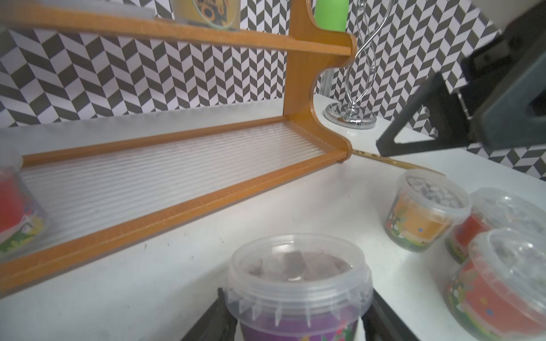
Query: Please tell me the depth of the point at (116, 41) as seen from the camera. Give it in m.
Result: approx. 0.371 metres
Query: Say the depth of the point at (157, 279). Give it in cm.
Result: approx. 15.8 centimetres
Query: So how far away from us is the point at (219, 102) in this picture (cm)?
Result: approx. 53.8 centimetres
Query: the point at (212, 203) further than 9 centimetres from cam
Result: yes
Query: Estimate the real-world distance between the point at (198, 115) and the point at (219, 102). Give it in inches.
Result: approx. 5.4 inches
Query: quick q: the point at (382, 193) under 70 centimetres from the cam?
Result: yes
